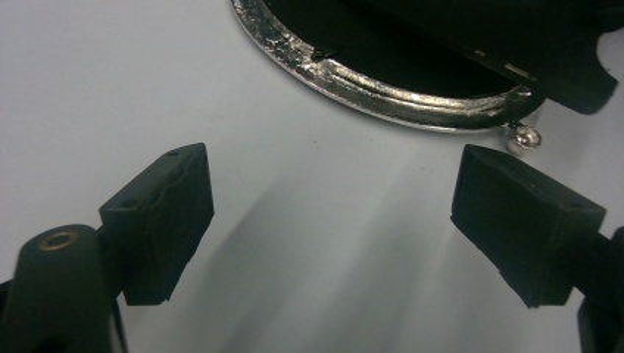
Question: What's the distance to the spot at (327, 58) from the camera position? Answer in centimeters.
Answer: roughly 14.3 cm

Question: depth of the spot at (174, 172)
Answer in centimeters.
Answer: roughly 8.0 cm

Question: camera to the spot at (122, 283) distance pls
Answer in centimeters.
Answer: roughly 6.9 cm

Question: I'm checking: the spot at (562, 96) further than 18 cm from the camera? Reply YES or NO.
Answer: NO

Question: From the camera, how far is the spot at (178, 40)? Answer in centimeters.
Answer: roughly 15.6 cm

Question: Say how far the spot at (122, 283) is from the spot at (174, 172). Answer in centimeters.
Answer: roughly 2.7 cm

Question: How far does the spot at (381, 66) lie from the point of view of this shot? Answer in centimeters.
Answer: roughly 14.2 cm

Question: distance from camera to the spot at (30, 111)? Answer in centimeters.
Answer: roughly 13.2 cm

